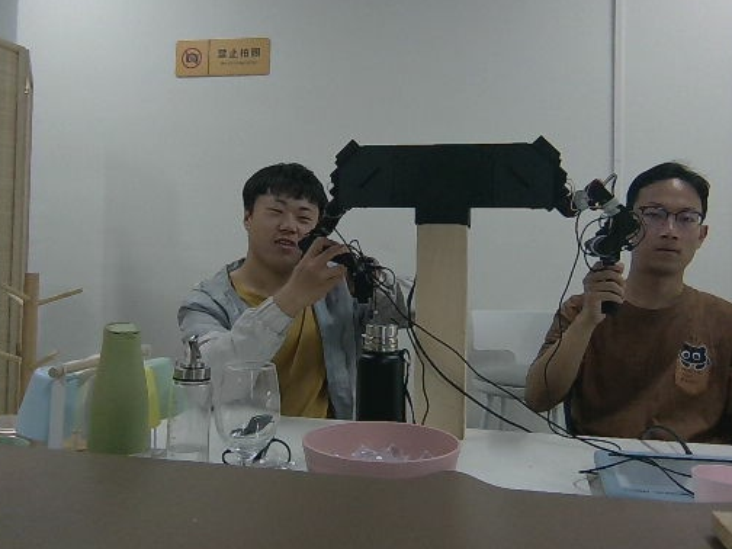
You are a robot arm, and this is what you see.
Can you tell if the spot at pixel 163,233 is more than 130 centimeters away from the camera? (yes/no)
Yes.
